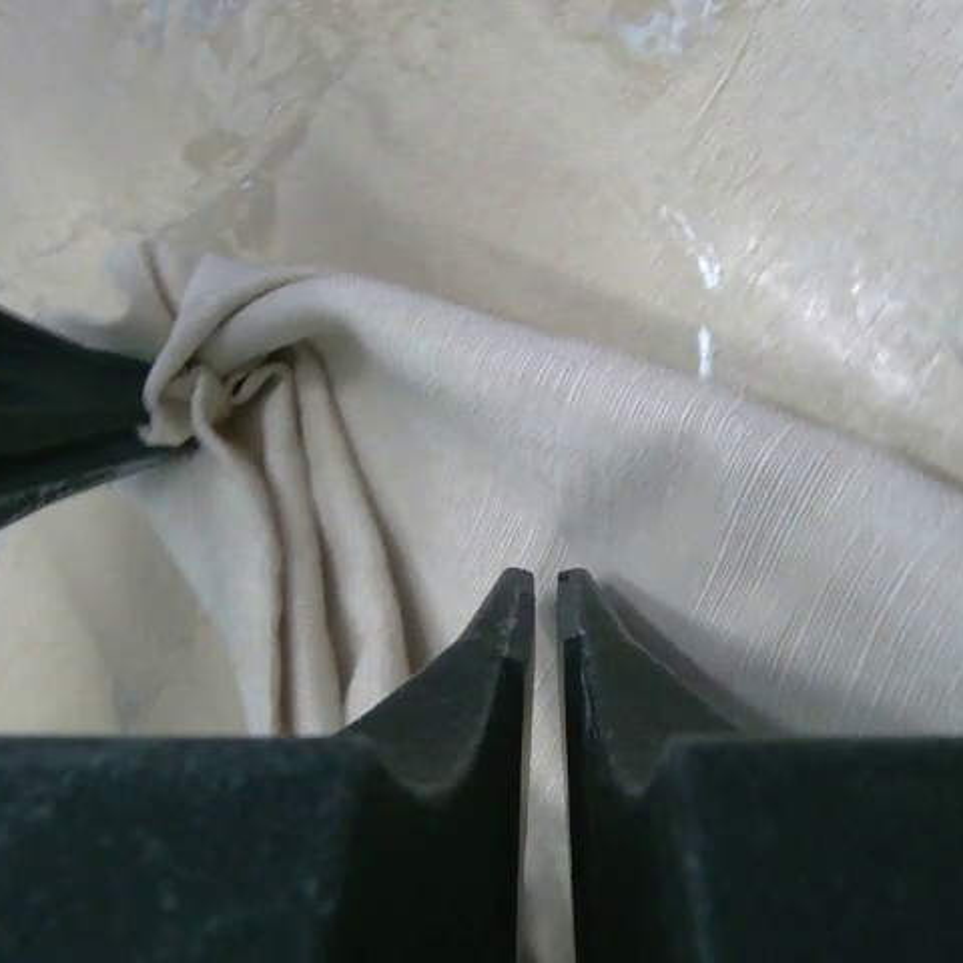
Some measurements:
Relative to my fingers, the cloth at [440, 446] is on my left.
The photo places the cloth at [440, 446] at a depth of 17.3cm.
